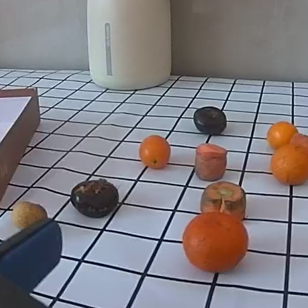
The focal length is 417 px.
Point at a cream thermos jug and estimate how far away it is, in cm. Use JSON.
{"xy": [127, 12], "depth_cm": 58.7}
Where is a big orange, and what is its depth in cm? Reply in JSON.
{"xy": [214, 240], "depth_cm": 25.5}
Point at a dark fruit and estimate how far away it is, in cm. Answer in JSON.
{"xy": [95, 196], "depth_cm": 32.3}
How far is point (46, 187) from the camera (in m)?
0.369
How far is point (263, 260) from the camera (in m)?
0.279
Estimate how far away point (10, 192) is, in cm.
35.8
